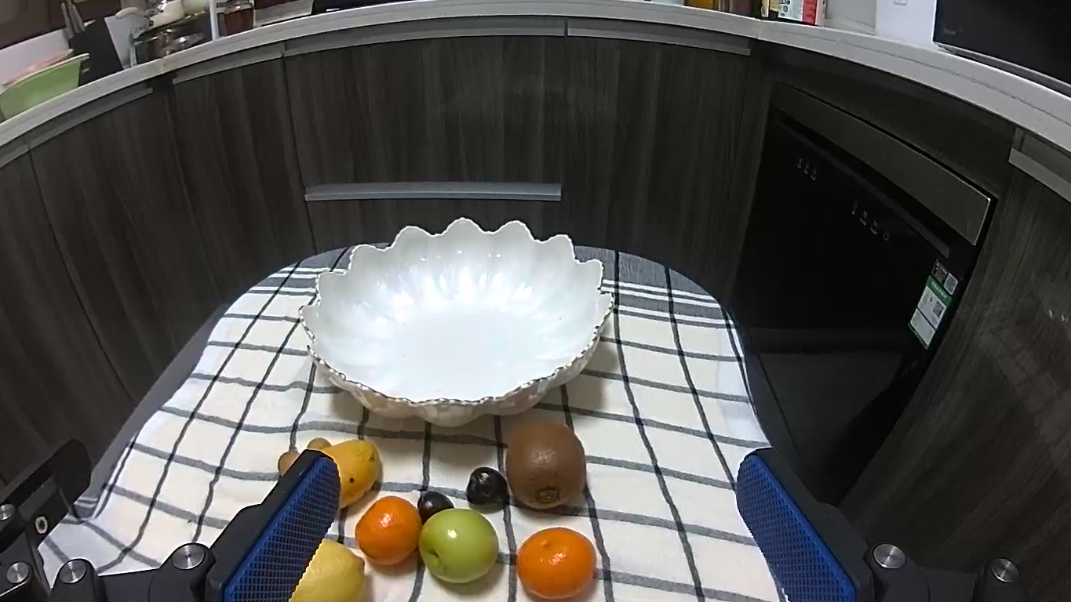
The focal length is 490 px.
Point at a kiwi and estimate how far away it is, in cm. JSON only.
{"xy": [545, 467], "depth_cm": 30.3}
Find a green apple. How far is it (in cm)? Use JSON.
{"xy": [458, 545], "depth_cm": 25.5}
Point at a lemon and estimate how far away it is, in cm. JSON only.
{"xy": [327, 591], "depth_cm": 21.8}
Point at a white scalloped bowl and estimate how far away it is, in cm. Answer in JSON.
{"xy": [467, 322], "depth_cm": 49.4}
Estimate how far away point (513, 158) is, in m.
0.942
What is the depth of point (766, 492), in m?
0.090
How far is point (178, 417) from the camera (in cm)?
36.7
